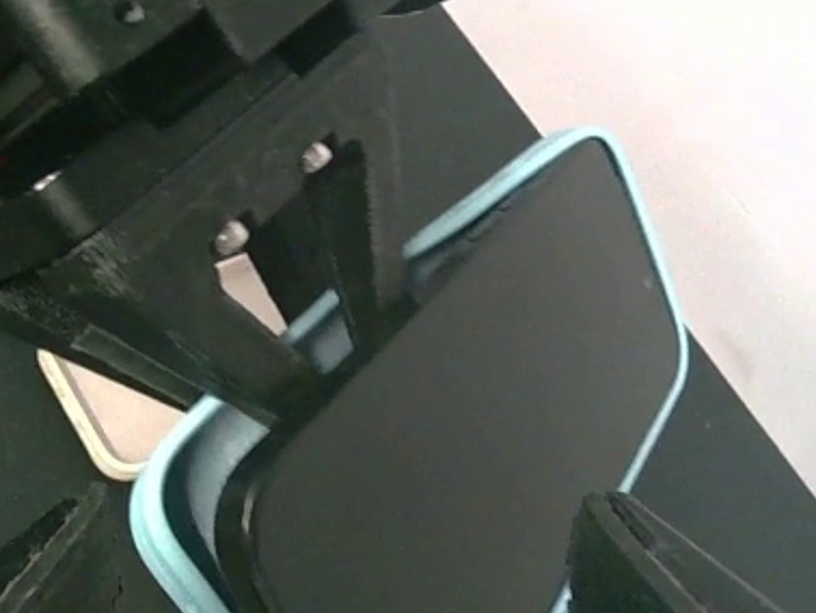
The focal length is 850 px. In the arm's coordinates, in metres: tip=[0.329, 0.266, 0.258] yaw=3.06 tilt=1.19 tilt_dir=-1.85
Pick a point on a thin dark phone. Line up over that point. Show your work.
Thin dark phone: pixel (396, 529)
Where the gripper would land: (254, 609)
Gap right in the image: about 0.024 m
Gap up in the image: about 0.016 m
Image right, in the arm's axes = (cos(yaw), sin(yaw)) = (cos(3.06), sin(3.06)) = (-0.997, 0.082)
Image up, in the arm's axes = (-sin(yaw), cos(yaw)) = (-0.082, -0.997)
Move = gap right * image right + gap up * image up = 0.024 * (-0.997, 0.082) + 0.016 * (-0.082, -0.997) = (-0.025, -0.014) m
Goal = tip + move = (0.329, 0.266) + (-0.025, -0.014) = (0.304, 0.252) m
Distance to move = sqrt((-0.025)^2 + (-0.014)^2) = 0.029 m
Lined up before the move (within 0.02 m)? 0.029 >= 0.02, so no
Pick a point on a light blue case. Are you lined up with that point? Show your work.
Light blue case: pixel (180, 486)
Where the gripper would land: (254, 609)
Gap right in the image: about -0.011 m
Gap up in the image: about 0.018 m
Image right, in the arm's axes = (cos(yaw), sin(yaw)) = (cos(3.06), sin(3.06)) = (-0.997, 0.082)
Image up, in the arm's axes = (-sin(yaw), cos(yaw)) = (-0.082, -0.997)
Move = gap right * image right + gap up * image up = -0.011 * (-0.997, 0.082) + 0.018 * (-0.082, -0.997) = (0.009, -0.019) m
Goal = tip + move = (0.329, 0.266) + (0.009, -0.019) = (0.338, 0.247) m
Distance to move = sqrt(0.009^2 + (-0.019)^2) = 0.021 m
Lined up (within 0.02 m)? 0.021 >= 0.02, so no
